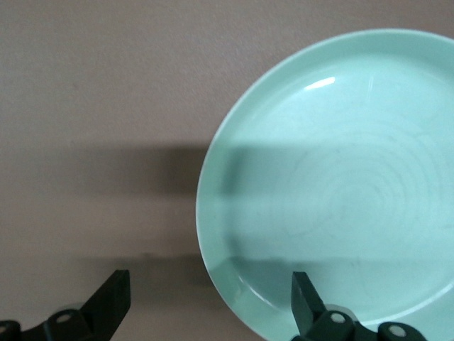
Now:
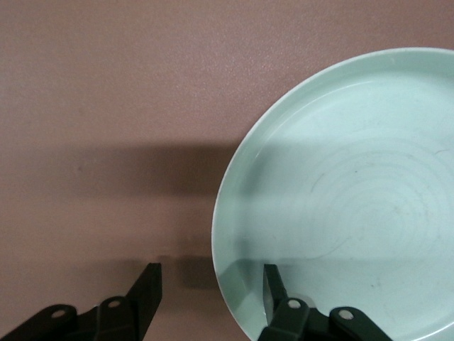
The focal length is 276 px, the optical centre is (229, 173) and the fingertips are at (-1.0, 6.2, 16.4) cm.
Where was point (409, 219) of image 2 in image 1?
[389, 199]
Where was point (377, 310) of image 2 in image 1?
[356, 289]
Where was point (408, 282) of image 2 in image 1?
[387, 261]
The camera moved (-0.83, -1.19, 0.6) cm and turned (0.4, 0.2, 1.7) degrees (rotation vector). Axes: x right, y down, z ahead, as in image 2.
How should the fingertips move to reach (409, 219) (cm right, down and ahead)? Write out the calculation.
Same point in image 1: (389, 199)
Lens distortion: small
Without the rotation = (389, 199) rotated by (-0.4, -0.2, -1.7) degrees = (389, 196)
Parallax in y = 196 - 219 = -23 px
Pixels from centre = 196 - 173 = 23 px
Depth = (focal length * move down - pixels from centre * move ahead) / parallax = (276 * (-1.19) - 23 * 0.6) / (-23) = (-328.44 - 13.8) / (-23) = -342.24 / (-23) = 14.9 cm
Right of the camera: about 9.9 cm
Down from the camera: about 2.5 cm
Offset = (right, down, depth) - fingertips = (9.9, 2.5, 14.9) - (-1.0, 6.2, 16.4) = (10.9, -3.7, -1.5) cm
If I closed now, would that point be between the fingertips? no
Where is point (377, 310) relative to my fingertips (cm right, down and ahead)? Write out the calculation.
Same point in image 1: (356, 289)
Lens distortion: small
Without the rotation = (356, 289) rotated by (-0.4, -0.2, -1.7) degrees = (359, 287)
Parallax in y = 287 - 310 = -23 px
Pixels from centre = 287 - 173 = 114 px
Depth = (focal length * move down - pixels from centre * move ahead) / parallax = (276 * (-1.19) - 114 * 0.6) / (-23) = (-328.44 - 68.4) / (-23) = -396.84 / (-23) = 17.3 cm
Right of the camera: about 9.5 cm
Down from the camera: about 8.8 cm
Offset = (right, down, depth) - fingertips = (9.5, 8.8, 17.3) - (-1.0, 6.2, 16.4) = (10.5, 2.6, 0.9) cm
If I closed now, would that point be between the fingertips? no
